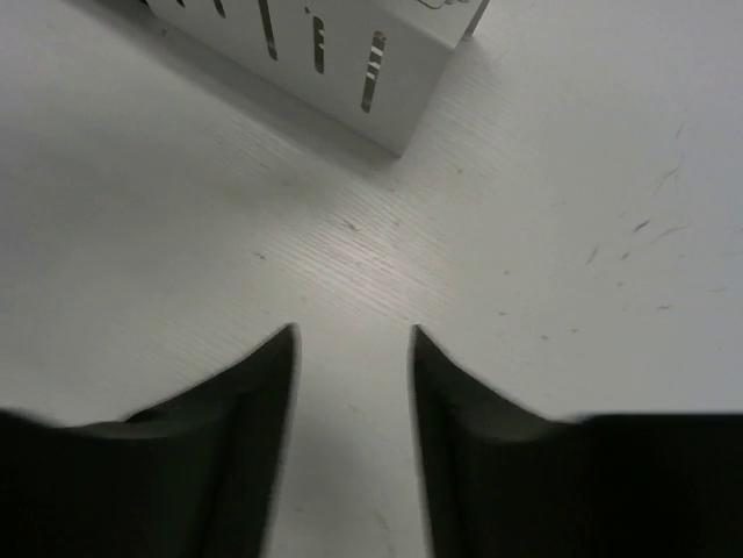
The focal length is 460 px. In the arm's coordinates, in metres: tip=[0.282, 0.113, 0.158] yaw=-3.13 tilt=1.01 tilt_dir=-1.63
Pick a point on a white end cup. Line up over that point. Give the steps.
White end cup: pixel (348, 69)
Where the gripper would land: (337, 337)
Offset right in the picture ≈ 0.002 m
Offset up in the picture ≈ 0.139 m
Picture right, in the arm's axes = (cos(yaw), sin(yaw)) = (cos(-3.13), sin(-3.13)) = (-1.000, -0.012)
Picture up, in the arm's axes = (-sin(yaw), cos(yaw)) = (0.012, -1.000)
Move = offset right · picture right + offset up · picture up = 0.002 · (-1.000, -0.012) + 0.139 · (0.012, -1.000) = (0.000, -0.139) m
Goal = tip + move = (0.282, 0.113) + (0.000, -0.139) = (0.282, -0.026) m
Distance to move = √(0.000² + (-0.139)²) = 0.139 m
Lined up before moving (within 0.02 m)? 0.139 ≥ 0.02, so no
